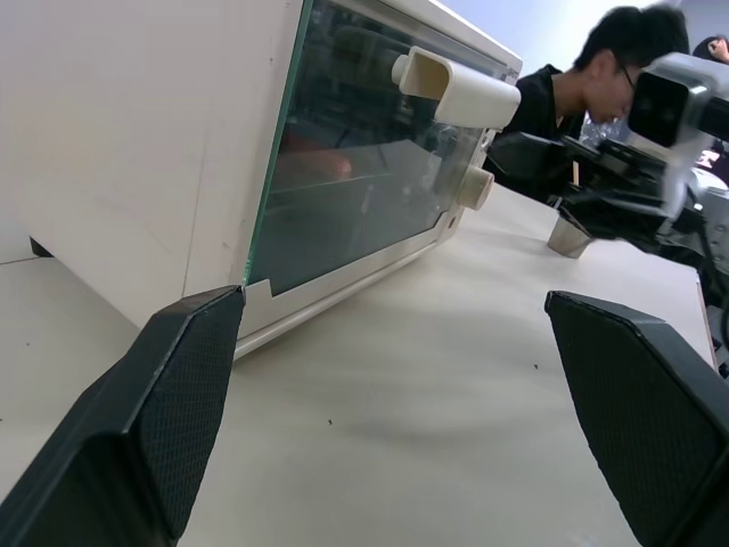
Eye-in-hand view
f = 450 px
How much more depth does the person seen at 592,70 have than the surface at 170,326 (cm)? Round it. Digits only. If it isn't there, say "none".
=> 86
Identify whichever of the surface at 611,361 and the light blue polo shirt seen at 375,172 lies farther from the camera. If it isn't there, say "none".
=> none
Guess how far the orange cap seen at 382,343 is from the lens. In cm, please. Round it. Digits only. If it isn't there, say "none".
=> none
